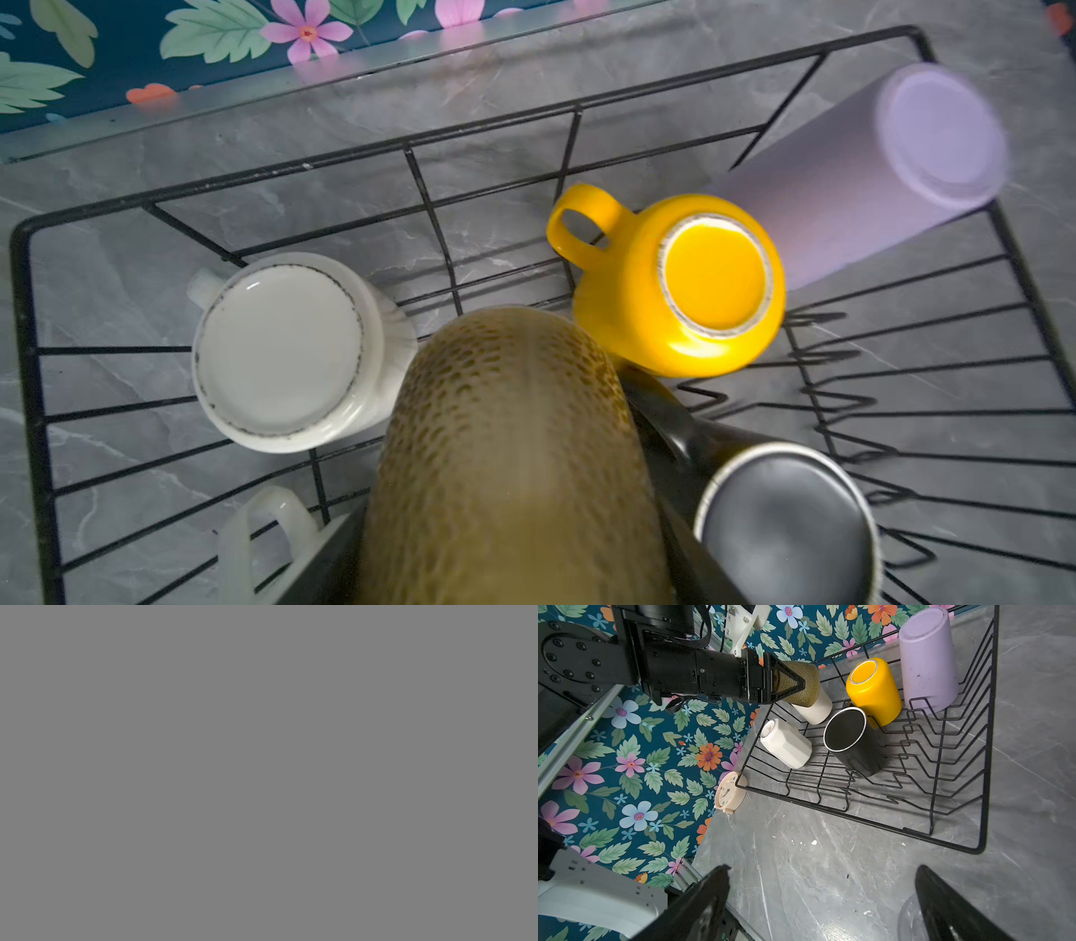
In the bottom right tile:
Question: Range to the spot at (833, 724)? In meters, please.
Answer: Somewhere near 0.323 m.

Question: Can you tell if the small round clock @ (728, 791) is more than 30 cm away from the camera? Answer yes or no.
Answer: Yes

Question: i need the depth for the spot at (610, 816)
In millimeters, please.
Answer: Somewhere near 550 mm.

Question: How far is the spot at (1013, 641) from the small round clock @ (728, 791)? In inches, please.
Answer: approx 30.1 in

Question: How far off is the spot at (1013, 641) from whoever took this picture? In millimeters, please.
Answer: I'd estimate 330 mm.

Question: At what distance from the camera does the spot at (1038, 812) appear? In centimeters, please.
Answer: The camera is 23.1 cm from the spot at (1038, 812).

